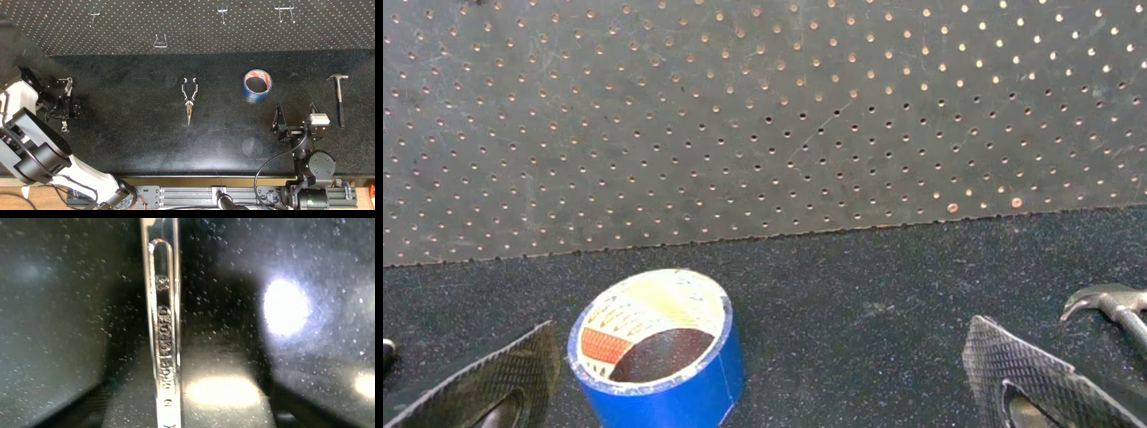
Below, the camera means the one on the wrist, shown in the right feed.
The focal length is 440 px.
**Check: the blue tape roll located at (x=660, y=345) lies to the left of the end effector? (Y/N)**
Y.

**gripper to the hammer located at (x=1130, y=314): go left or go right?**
Right.

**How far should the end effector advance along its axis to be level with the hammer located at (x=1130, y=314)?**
About 12.1 centimeters.

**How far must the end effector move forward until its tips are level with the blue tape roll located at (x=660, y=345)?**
About 13.3 centimeters.

